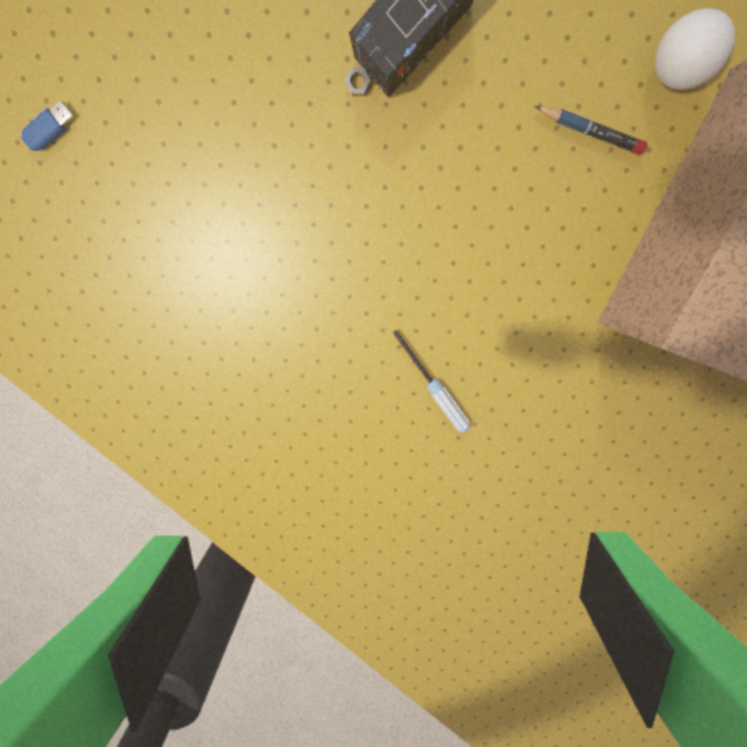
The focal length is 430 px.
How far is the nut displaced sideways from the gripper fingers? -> left by 2.5 centimeters
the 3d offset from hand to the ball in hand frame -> right by 19.8 centimeters, then up by 18.8 centimeters, then forward by 24.4 centimeters
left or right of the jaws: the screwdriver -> right
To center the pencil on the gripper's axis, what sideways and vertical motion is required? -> right by 15.5 centimeters, then up by 14.7 centimeters
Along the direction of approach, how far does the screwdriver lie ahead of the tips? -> approx. 26.5 centimeters
